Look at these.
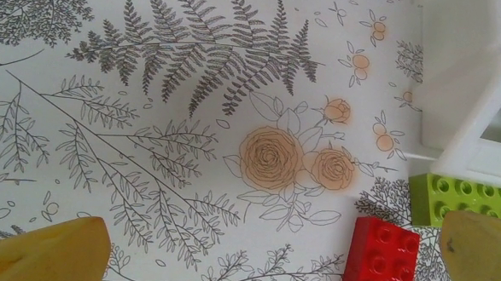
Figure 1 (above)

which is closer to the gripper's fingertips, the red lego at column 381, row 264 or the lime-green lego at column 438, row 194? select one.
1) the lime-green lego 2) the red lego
2)
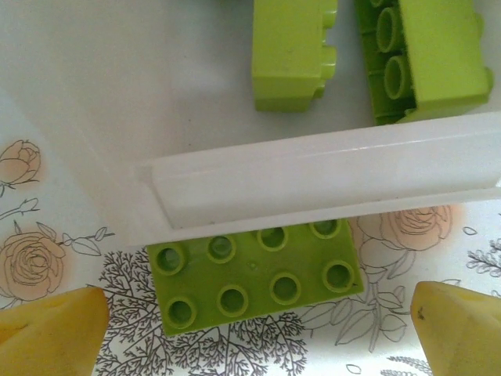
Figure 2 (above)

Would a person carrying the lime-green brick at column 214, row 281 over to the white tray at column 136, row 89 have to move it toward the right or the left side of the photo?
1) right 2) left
2)
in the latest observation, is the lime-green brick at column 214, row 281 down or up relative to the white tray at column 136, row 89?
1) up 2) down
2)
